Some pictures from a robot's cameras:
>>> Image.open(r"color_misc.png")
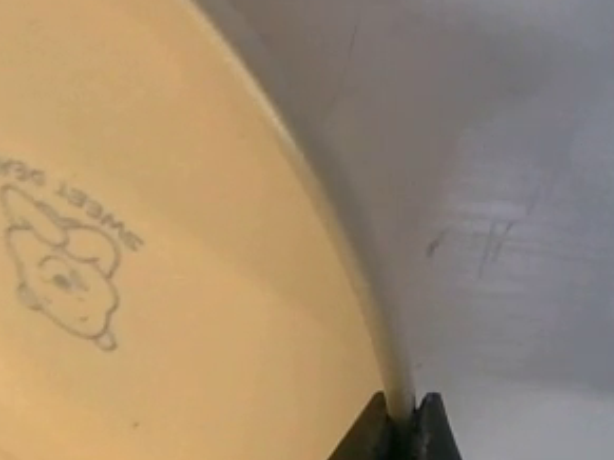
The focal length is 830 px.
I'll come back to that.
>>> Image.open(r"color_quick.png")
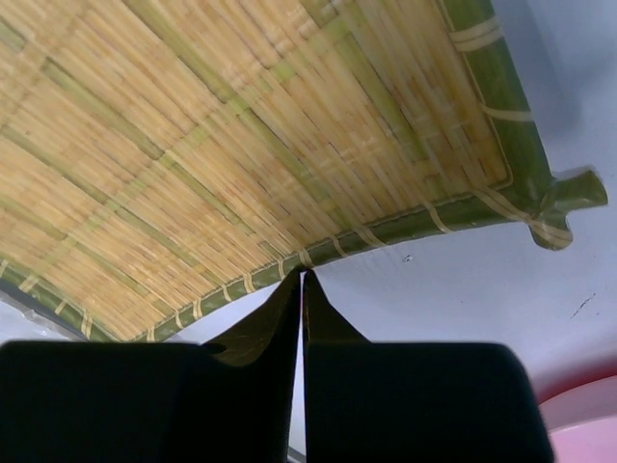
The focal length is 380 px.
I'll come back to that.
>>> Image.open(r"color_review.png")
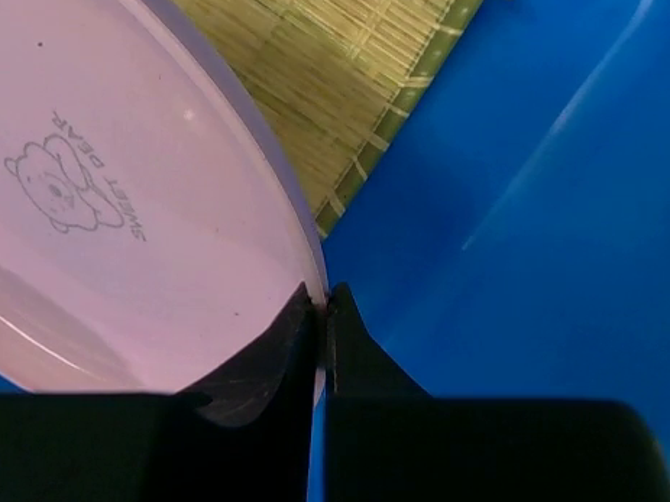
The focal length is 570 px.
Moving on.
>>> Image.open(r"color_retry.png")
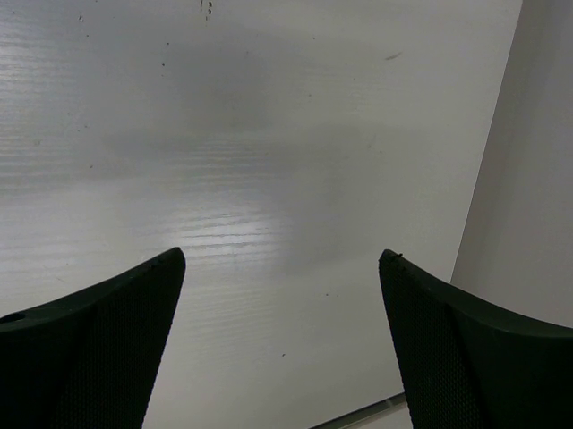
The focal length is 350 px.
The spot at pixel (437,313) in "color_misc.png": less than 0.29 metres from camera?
Yep.
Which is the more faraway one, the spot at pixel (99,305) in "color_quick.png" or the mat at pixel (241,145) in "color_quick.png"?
The spot at pixel (99,305) in "color_quick.png".
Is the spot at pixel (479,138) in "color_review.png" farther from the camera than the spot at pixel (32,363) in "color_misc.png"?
Yep.
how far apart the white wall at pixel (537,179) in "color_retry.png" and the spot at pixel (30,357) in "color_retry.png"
About 0.337 metres.
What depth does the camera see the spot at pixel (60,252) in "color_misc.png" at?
About 0.188 metres.
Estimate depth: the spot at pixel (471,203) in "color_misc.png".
About 0.207 metres.
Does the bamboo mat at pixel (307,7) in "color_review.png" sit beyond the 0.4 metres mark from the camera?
Nope.
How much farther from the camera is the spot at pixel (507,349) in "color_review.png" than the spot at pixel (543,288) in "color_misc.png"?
0.032 metres.
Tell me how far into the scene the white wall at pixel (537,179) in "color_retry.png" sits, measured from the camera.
About 0.285 metres.
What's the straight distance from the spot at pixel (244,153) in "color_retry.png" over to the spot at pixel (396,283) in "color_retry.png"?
About 0.119 metres.
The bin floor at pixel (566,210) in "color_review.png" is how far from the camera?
About 0.251 metres.
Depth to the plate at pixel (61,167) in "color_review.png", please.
About 0.158 metres.
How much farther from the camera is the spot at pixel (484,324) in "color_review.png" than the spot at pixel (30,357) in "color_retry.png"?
0.199 metres.
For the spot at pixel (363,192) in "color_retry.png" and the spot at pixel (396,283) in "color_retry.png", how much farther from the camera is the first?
About 0.129 metres.
